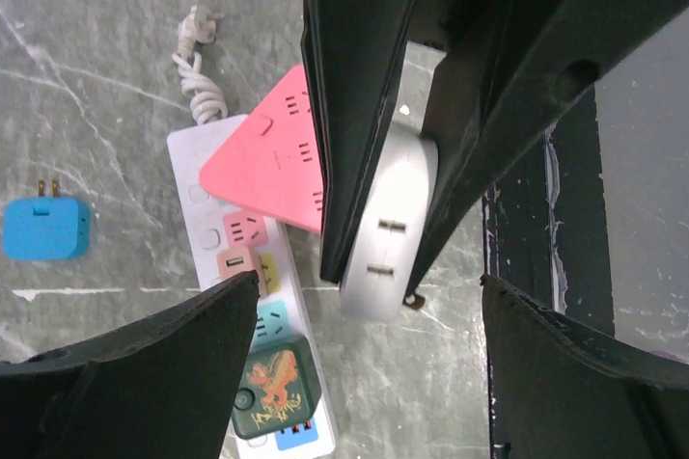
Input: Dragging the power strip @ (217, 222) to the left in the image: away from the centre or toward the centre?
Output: Away from the centre.
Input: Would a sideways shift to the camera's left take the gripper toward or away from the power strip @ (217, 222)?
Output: Toward.
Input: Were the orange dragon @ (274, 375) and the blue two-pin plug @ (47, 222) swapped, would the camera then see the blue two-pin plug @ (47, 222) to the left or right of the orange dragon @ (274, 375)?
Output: Right.
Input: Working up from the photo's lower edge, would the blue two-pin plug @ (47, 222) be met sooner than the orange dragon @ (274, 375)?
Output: No.
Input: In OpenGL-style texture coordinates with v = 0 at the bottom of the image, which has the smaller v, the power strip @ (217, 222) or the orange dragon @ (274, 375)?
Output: The orange dragon.
